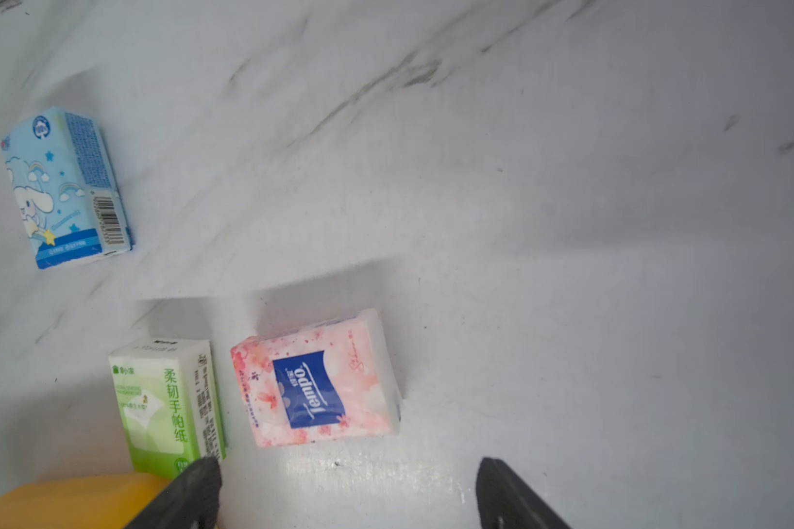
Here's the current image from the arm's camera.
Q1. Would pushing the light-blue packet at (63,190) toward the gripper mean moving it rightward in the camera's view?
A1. yes

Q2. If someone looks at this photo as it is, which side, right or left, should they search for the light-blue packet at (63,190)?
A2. left

